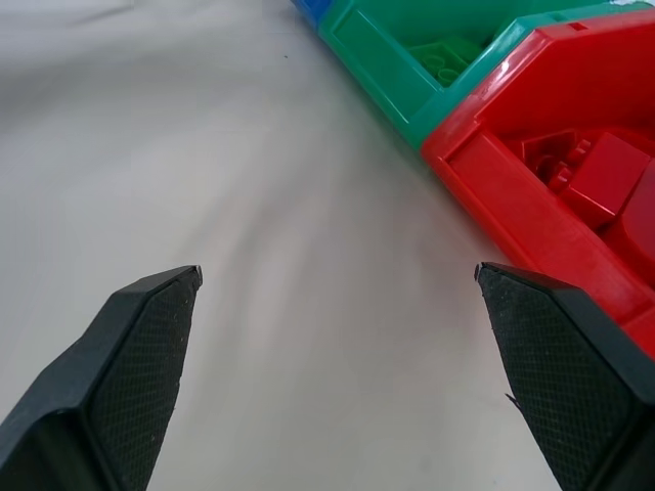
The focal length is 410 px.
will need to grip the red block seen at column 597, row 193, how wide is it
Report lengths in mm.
21 mm
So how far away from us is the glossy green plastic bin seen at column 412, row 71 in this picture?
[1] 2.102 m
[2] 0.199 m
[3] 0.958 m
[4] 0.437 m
[2]
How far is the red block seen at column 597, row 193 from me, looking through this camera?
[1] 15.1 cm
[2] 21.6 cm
[1]
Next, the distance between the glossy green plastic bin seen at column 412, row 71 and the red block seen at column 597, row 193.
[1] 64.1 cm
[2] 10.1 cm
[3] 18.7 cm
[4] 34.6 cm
[2]
